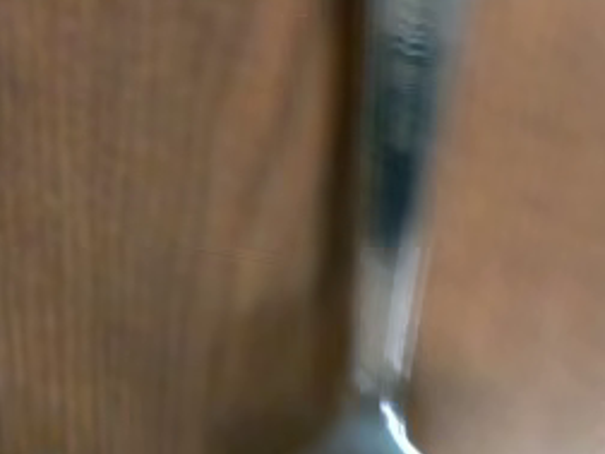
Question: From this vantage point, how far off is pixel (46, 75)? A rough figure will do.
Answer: Pixel (46, 75) sits about 5 inches away.

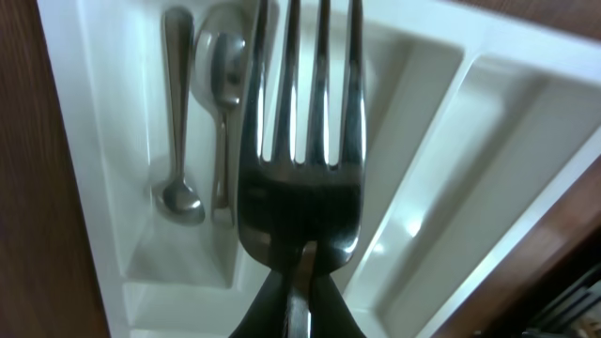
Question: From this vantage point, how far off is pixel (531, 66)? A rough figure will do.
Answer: Pixel (531, 66) sits about 7 inches away.

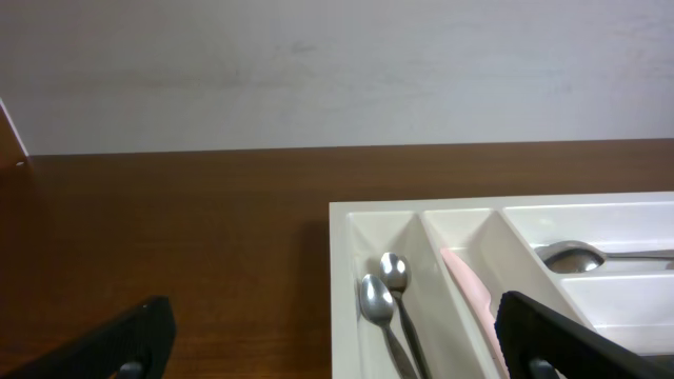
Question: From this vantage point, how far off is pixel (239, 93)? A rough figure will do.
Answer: Pixel (239, 93) sits about 23 inches away.

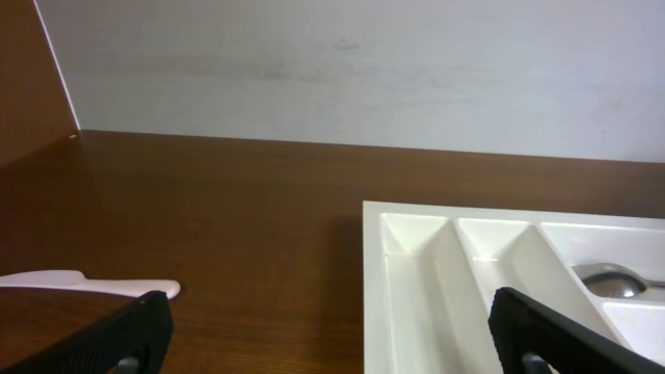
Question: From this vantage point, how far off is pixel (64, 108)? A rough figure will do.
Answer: Pixel (64, 108) sits about 24 inches away.

